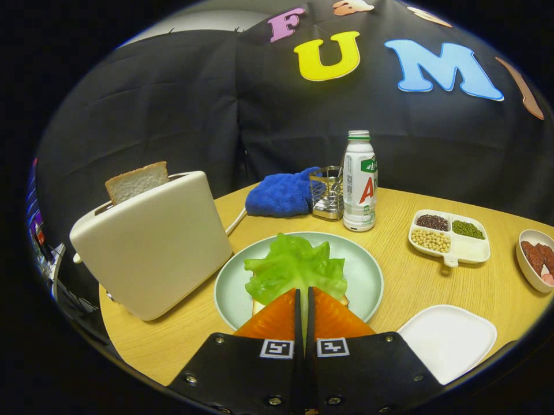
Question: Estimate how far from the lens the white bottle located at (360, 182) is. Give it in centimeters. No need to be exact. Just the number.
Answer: 30

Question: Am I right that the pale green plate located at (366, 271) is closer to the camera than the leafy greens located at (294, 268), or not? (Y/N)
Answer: N

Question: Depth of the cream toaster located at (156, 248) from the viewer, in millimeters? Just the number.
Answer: 182

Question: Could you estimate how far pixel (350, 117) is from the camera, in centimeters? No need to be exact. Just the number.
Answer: 56

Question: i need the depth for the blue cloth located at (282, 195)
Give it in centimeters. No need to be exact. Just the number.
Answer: 42

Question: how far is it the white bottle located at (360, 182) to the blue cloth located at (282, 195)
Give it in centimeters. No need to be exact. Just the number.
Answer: 18

